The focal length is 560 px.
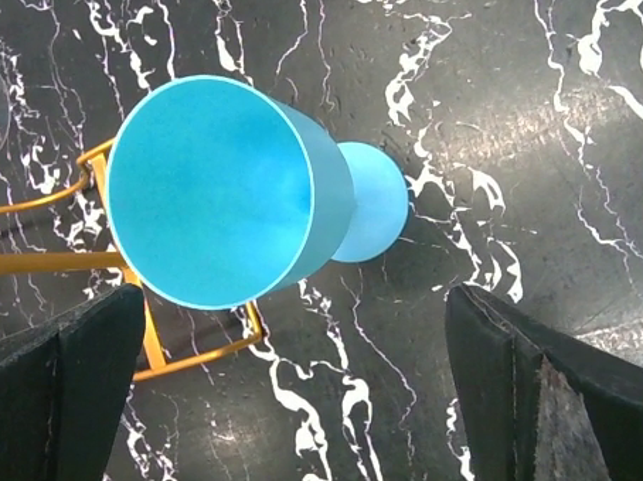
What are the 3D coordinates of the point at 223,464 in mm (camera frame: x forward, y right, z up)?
(390, -69, -157)

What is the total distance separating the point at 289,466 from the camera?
0.372m

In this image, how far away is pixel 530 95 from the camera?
307 mm

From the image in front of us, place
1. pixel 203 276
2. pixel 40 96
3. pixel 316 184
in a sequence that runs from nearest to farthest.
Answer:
pixel 316 184 < pixel 203 276 < pixel 40 96

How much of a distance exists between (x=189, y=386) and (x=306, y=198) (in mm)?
182

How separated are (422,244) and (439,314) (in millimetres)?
43

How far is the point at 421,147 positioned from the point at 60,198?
274 millimetres

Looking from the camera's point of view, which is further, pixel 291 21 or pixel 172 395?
pixel 172 395

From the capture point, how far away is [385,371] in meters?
0.345

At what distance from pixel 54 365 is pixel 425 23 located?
0.295 m

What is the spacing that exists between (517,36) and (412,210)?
11.4cm

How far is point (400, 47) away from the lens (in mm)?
332

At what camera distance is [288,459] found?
0.372 meters

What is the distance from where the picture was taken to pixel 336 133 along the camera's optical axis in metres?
0.349

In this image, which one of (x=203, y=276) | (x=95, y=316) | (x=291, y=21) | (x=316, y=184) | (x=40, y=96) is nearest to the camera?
(x=95, y=316)

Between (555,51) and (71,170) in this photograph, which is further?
(71,170)

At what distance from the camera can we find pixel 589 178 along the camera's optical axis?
11.75 inches

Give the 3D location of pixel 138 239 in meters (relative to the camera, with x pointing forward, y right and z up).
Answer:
(0.212, -0.070, 0.000)

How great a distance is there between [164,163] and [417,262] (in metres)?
0.169

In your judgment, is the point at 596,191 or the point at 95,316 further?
the point at 596,191

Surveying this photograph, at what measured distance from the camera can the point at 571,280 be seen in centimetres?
30.5

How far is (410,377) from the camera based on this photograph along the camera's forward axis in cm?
34.0

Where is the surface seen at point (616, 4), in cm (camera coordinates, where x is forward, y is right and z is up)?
(28.9, 15.7, 12.5)
